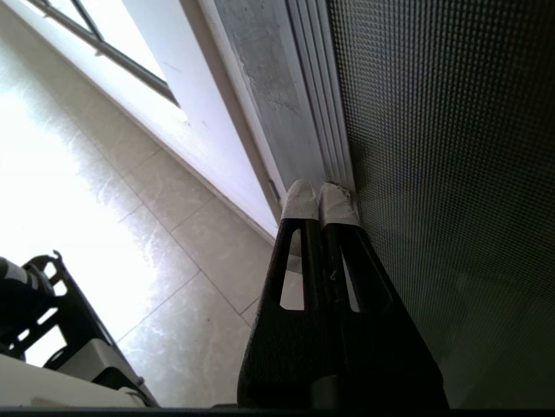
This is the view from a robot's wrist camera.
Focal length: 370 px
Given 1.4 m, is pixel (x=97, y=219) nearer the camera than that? No
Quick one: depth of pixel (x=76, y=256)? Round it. Approx. 1.9 m
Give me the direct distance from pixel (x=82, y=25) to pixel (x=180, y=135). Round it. Approx. 1.2 m
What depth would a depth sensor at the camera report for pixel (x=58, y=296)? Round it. Approx. 0.6 m
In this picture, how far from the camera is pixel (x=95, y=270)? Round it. Approx. 1.8 m
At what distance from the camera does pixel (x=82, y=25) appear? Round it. Approx. 2.3 m
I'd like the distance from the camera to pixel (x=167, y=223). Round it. Approx. 1.9 m
